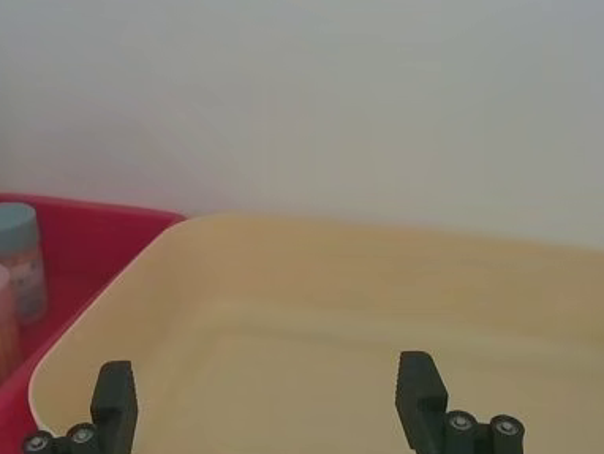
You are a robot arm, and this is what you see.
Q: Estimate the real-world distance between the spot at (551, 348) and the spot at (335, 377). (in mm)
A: about 138 millimetres
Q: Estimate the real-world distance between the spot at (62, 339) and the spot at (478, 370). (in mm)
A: about 246 millimetres
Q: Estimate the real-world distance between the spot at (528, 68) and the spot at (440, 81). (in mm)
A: about 50 millimetres
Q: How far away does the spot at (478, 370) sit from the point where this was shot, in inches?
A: about 15 inches
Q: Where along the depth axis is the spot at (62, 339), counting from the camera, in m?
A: about 0.28 metres
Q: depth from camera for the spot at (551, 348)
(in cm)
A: about 41 centimetres
